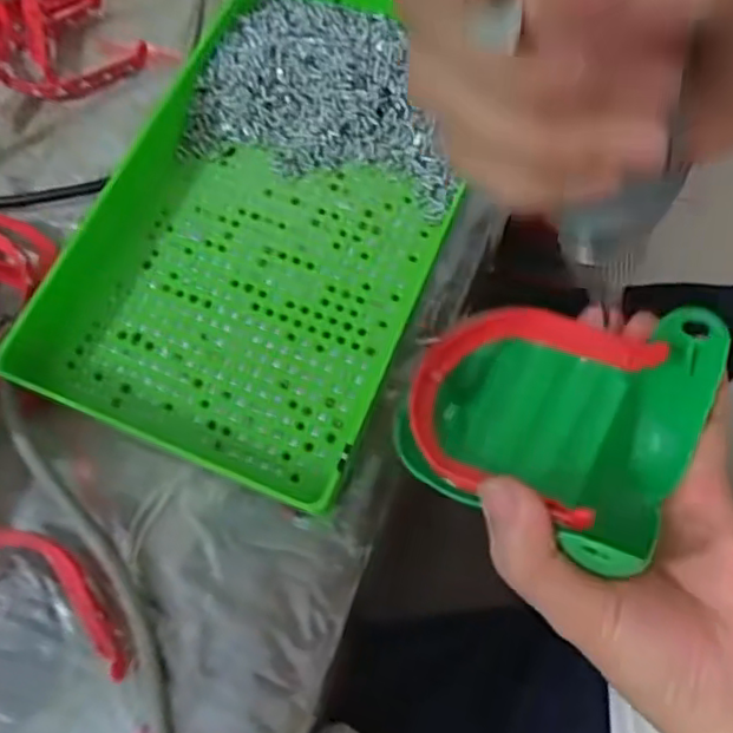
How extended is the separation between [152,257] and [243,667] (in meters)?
0.18

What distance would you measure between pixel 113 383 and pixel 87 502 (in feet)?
0.17

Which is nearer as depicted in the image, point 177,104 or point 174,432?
point 174,432

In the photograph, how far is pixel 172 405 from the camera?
1.039ft

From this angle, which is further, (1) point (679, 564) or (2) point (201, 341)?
(2) point (201, 341)

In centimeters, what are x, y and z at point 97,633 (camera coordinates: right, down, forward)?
(-10.2, 10.1, 28.7)

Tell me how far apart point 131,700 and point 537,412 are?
18.6 centimetres

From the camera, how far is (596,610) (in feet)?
0.76

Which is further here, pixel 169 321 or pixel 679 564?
pixel 169 321

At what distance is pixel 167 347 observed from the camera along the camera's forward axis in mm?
325

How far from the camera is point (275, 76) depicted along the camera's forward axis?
1.163 feet

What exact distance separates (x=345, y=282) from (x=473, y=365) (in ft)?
0.25

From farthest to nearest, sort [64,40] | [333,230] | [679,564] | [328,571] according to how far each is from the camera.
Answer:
[64,40] > [333,230] > [328,571] > [679,564]

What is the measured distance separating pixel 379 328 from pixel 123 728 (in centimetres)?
18.4

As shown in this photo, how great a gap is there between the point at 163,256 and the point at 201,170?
49mm

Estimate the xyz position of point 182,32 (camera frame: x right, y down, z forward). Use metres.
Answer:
(-0.103, -0.187, 0.413)

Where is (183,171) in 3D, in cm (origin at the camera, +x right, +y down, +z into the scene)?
(-8.9, -9.4, 35.9)

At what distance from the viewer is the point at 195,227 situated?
34.9 centimetres

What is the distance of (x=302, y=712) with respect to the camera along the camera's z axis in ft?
0.94

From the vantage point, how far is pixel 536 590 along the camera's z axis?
0.23m

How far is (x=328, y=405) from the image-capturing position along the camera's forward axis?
0.31 meters

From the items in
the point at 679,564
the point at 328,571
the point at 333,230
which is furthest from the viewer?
the point at 333,230

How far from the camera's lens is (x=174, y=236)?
34.7 centimetres
